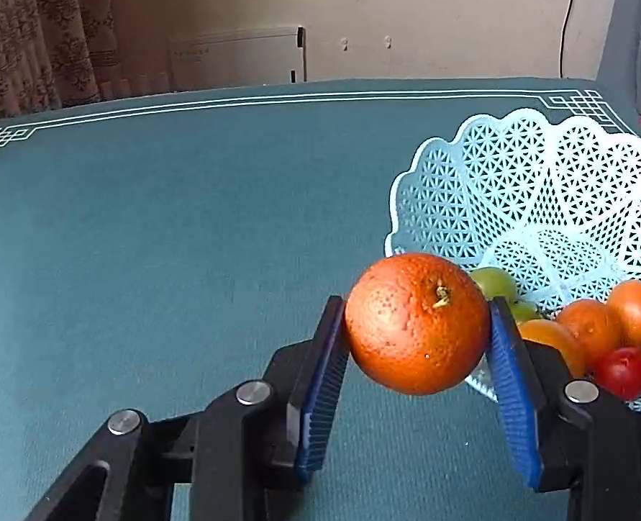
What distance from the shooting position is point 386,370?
105 millimetres

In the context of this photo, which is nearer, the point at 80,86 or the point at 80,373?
the point at 80,373

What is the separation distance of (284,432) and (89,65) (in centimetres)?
109.3

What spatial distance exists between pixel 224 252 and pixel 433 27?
1.283m

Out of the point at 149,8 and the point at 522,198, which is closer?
the point at 522,198

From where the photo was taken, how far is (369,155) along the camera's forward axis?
0.348 m

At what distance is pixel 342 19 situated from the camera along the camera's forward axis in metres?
1.222

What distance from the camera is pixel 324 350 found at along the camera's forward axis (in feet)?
0.321

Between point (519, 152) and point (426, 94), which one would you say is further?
point (426, 94)

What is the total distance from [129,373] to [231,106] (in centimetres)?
27.9

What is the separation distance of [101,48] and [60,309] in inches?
46.50

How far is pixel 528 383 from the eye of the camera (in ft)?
0.252

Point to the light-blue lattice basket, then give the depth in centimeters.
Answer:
(570, 167), 27.0 centimeters

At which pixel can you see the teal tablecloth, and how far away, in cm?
[132, 268], 27.8 cm

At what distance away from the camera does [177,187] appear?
330 millimetres

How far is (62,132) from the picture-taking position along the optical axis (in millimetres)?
396

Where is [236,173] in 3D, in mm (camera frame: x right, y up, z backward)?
(-67, 66, -340)

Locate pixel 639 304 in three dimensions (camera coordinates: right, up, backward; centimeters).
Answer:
(16.8, -3.0, -19.3)

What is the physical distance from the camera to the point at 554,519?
0.538 ft
